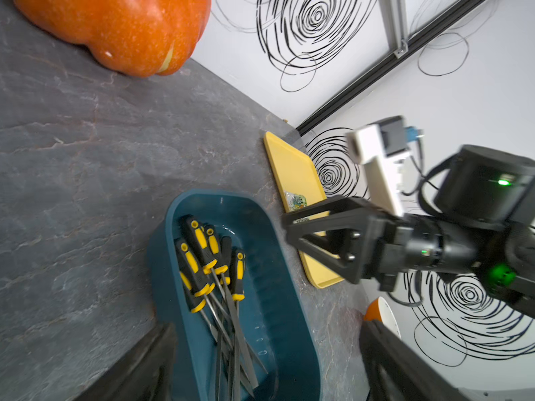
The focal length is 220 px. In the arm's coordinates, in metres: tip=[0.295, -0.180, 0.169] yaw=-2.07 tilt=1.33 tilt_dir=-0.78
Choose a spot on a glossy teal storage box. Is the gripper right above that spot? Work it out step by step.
Glossy teal storage box: pixel (273, 319)
Going straight down, the gripper lands at: (111, 370)
Error right in the image ≈ 0.172 m
Error up in the image ≈ 0.067 m
Image right, in the arm's axes = (cos(yaw), sin(yaw)) = (cos(-2.07), sin(-2.07)) = (-0.479, -0.878)
Image up, in the arm's axes = (-sin(yaw), cos(yaw)) = (0.878, -0.479)
Move = error right × image right + error up × image up = 0.172 × (-0.479, -0.878) + 0.067 × (0.878, -0.479) = (-0.024, -0.183) m
New position = tip + move = (0.295, -0.180) + (-0.024, -0.183) = (0.271, -0.363) m
Length of the move = √((-0.024)² + (-0.183)²) = 0.185 m
Lined up (within 0.02 m)? 0.185 ≥ 0.02, so no
